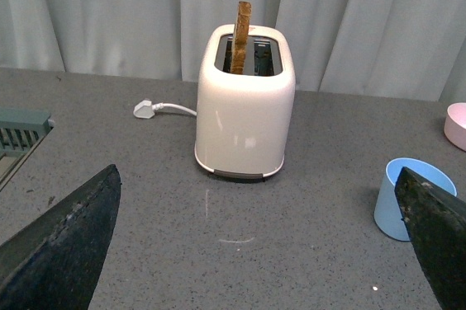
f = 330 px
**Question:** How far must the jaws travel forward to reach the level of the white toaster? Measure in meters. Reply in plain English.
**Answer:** The fingertips would draw even with the white toaster after a forward move of 0.283m.

